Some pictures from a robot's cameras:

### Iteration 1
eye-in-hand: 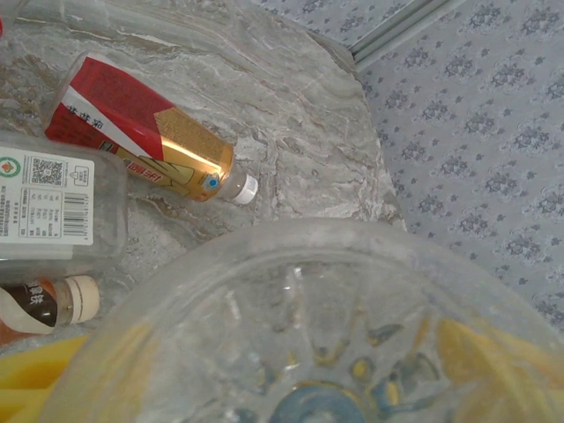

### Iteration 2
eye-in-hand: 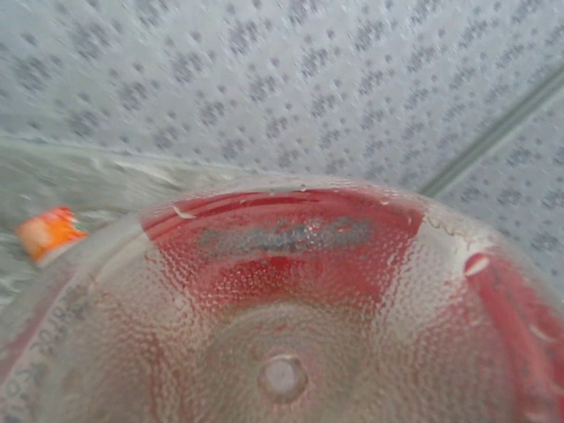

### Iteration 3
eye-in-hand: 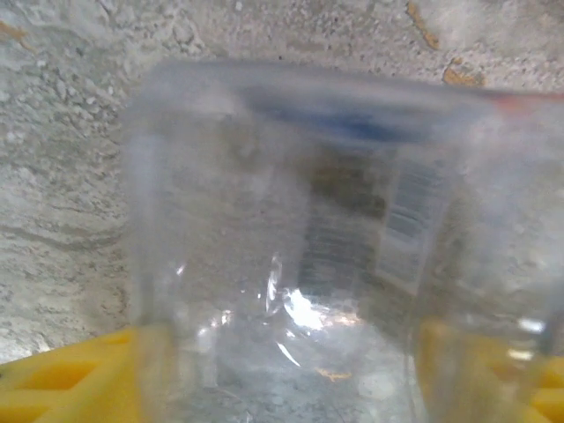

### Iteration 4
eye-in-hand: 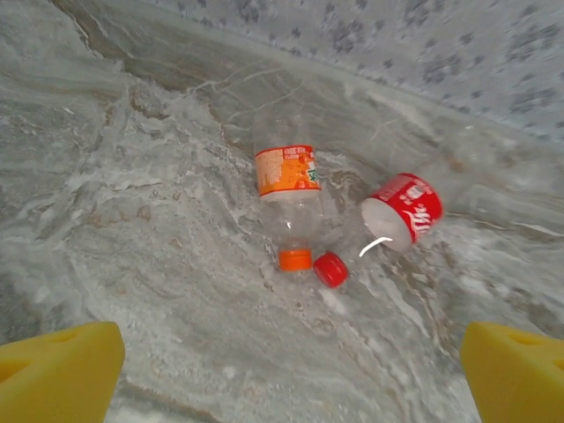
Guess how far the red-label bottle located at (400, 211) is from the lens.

The image puts the red-label bottle located at (400, 211) at a depth of 30.4 centimetres.

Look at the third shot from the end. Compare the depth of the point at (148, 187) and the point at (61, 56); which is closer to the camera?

Measured from the camera, the closer of the point at (148, 187) and the point at (61, 56) is the point at (61, 56).

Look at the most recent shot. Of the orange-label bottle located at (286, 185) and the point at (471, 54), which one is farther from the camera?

Comparing the point at (471, 54) with the orange-label bottle located at (286, 185), the object at greater depth is the point at (471, 54).

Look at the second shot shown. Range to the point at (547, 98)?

The distance between the lens and the point at (547, 98) is 68.3 centimetres.

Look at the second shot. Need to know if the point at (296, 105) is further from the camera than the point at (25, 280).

Yes

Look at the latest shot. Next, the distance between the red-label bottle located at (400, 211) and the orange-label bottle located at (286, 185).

The segment joining the red-label bottle located at (400, 211) and the orange-label bottle located at (286, 185) has a length of 10.3 centimetres.

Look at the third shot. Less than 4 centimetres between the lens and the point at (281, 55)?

No

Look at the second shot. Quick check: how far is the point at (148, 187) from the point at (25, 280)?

Between the point at (148, 187) and the point at (25, 280), the distance is 20.2 centimetres.

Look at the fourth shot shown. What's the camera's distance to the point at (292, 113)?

The camera sees the point at (292, 113) at a depth of 33.6 centimetres.

